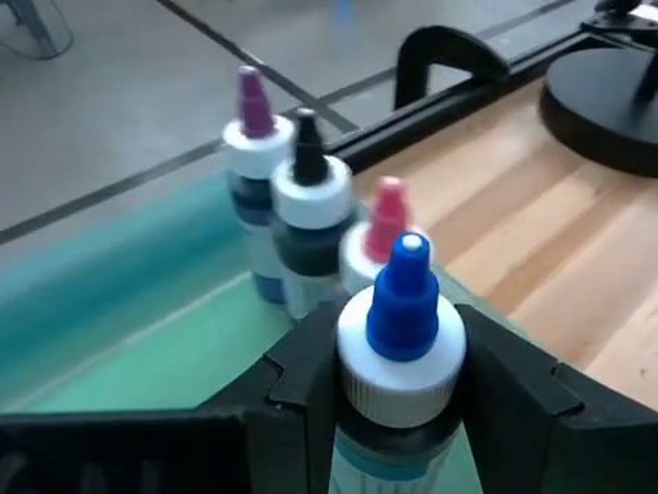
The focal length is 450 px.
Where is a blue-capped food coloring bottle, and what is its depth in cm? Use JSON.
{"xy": [402, 336], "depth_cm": 8.3}
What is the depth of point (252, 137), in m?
0.172
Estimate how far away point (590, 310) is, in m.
0.239
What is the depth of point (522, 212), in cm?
29.0
